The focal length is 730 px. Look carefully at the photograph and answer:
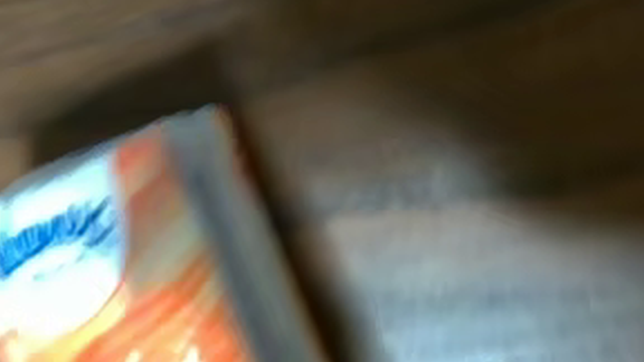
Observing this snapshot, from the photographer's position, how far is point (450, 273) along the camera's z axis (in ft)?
0.431

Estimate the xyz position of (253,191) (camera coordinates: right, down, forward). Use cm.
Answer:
(-1.3, 0.2, 13.4)

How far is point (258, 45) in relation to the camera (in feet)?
0.431

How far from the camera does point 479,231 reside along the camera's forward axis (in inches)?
5.06

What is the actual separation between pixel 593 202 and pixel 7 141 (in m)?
0.115

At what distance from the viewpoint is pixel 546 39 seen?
0.392 feet

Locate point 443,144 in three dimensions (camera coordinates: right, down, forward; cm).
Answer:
(2.0, -0.6, 12.7)

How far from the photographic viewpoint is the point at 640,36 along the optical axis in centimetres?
11.6

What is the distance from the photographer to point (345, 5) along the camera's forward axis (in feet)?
0.413

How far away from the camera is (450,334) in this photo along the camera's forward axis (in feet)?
0.439

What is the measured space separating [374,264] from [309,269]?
0.040ft

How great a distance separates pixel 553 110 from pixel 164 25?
0.230 feet

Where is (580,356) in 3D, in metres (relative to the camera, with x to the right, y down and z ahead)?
(0.043, 0.030, 0.129)

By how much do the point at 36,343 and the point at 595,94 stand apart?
0.097 meters

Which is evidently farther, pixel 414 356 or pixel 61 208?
pixel 414 356

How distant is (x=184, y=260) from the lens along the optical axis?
4.27 inches

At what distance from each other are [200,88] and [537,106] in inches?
2.33

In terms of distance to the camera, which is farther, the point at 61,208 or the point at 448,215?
the point at 448,215

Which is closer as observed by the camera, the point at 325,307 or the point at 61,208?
the point at 61,208

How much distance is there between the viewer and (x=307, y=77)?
130mm
